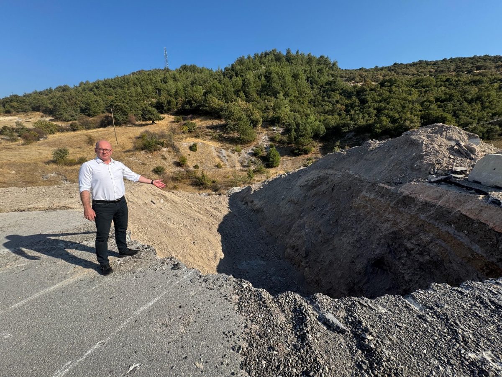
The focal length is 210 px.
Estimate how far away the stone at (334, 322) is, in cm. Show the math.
Edges: (321, 313), (342, 333)
Physical size ≈ 35.8 cm
Size in pixels = √((342 − 321)² + (333 − 313)²) = 29 px
Distance = focal length × physical size ÷ size in pixels = 210 × 35.8 ÷ 29 = 259.2 cm
